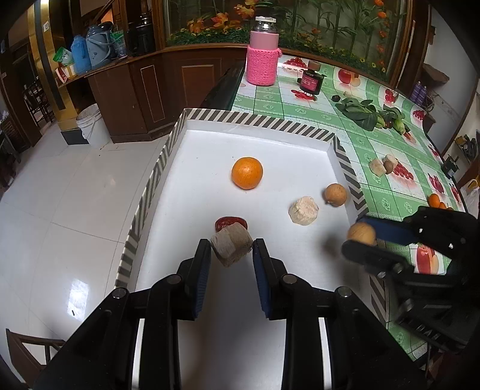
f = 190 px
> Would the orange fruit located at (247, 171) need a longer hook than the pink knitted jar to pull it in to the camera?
no
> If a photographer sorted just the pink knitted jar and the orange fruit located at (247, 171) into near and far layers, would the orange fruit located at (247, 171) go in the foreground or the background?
the foreground
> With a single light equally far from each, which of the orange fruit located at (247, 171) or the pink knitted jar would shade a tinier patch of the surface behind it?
the orange fruit
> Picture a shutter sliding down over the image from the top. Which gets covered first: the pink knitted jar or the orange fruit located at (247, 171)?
the pink knitted jar
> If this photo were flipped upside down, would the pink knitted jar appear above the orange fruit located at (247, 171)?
no
